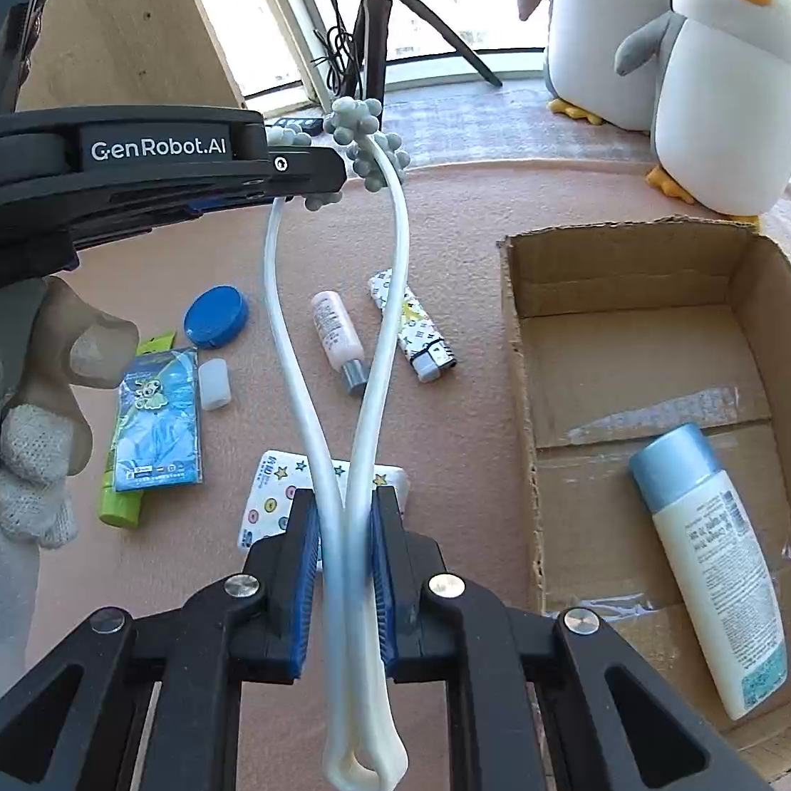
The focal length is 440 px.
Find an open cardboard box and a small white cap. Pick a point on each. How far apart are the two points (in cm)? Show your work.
Open cardboard box: at (519, 356), depth ≈ 16.1 cm
Small white cap: at (214, 385), depth ≈ 27.9 cm
Difference in the image plane ≈ 15.2 cm
Depth difference = 27.9 − 16.1 = 11.8 cm
Straight-line distance = √(difference in the image plane² + depth difference²) = √(15.2² + 11.8²) = 19.2 cm
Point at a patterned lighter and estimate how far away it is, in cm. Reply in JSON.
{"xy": [422, 335], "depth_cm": 24.5}
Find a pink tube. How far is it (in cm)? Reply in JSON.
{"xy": [337, 338], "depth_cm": 25.3}
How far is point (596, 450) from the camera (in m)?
0.191
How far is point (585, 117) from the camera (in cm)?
31.6
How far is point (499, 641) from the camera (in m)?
0.062
